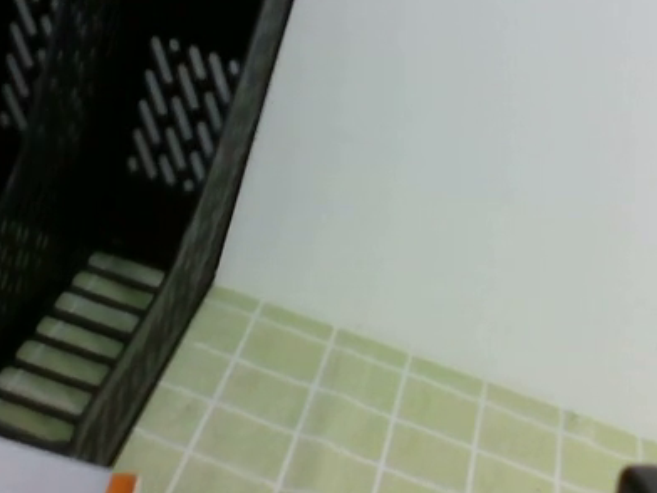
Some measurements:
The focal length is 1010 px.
Prompt: Taking depth into account, what's the distance between the point at column 310, row 302 and the point at column 230, row 332, in mm? Roughly is fine. Number only.
Response: 57

Prompt: How far away does the point at column 310, row 302 sit from the point where this was shot, in mm? Roughly is fine. Number only.
Response: 597

Prompt: Does the point at column 548, row 141 fall at a range of less than 1000 millimetres from the camera? Return a boolean.
Response: true

Prompt: From the camera, how far is the point at column 366, row 269, in mm? Roughly is fine. Number only.
Response: 579

Prompt: Judging from the image, how far is the point at column 548, row 141 from the point at column 366, row 269, in mm? Roughly is fine. Number only.
Response: 125

Prompt: Say the depth of the point at column 476, row 124. In mm, please. Roughly is fine. Number only.
Response: 526

